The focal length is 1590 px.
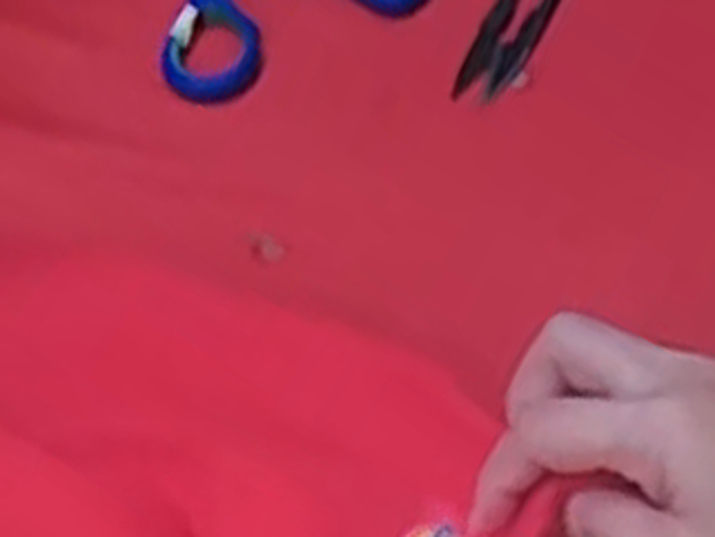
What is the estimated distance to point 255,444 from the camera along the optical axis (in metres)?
0.501

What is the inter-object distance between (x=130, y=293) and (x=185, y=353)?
0.037 m

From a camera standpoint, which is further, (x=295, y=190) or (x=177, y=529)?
(x=295, y=190)

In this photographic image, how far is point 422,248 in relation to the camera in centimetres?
56.6

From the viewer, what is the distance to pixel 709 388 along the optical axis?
44.0 centimetres

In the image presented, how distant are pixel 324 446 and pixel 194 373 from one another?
54 millimetres

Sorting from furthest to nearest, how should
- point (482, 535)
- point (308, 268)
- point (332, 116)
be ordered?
1. point (332, 116)
2. point (308, 268)
3. point (482, 535)

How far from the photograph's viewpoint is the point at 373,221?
22.78 inches

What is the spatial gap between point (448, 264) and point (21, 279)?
0.146 meters

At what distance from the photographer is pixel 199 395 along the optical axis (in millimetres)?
517

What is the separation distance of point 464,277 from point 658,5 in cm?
16.1

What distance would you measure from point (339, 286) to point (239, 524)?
0.105 metres

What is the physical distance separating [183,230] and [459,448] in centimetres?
14.7

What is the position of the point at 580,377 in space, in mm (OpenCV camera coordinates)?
(65, 32, 461)

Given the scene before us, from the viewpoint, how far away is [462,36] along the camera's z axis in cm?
64.4

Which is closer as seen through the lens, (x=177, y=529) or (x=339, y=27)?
(x=177, y=529)

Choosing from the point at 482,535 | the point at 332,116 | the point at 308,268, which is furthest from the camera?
the point at 332,116

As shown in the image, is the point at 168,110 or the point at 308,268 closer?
the point at 308,268

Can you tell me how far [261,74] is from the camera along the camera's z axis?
63.6cm

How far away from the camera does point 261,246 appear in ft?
1.901

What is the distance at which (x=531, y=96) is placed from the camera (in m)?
0.617

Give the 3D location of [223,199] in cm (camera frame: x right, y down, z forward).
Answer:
(-4.8, -2.5, 59.2)

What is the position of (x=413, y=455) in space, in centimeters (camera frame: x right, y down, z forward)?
(1.7, 5.8, 49.3)
